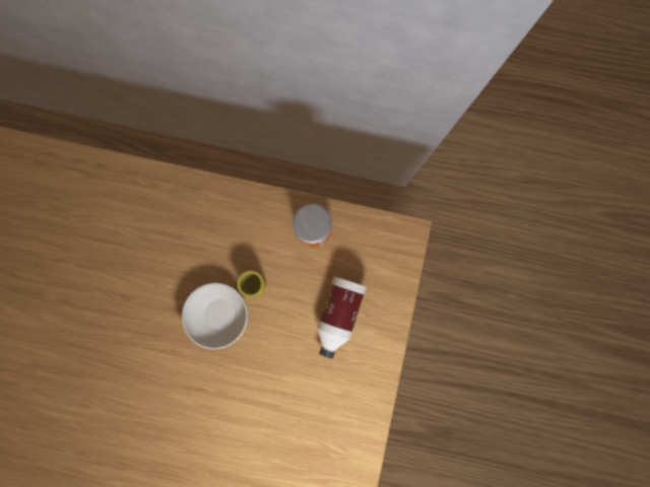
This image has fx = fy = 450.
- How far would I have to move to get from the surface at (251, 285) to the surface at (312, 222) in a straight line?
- 0.202 m
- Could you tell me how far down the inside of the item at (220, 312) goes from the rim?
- 0.039 m
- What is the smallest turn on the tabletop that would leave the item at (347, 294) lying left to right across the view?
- 72 deg
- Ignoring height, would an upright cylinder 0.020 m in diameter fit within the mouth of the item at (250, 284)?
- Yes
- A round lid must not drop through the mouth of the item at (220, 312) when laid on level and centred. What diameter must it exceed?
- 0.125 m
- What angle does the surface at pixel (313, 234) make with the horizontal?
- 1 deg
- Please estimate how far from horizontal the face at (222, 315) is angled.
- 0 deg
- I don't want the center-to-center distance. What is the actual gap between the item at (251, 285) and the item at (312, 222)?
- 0.103 m
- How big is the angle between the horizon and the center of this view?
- 85 deg
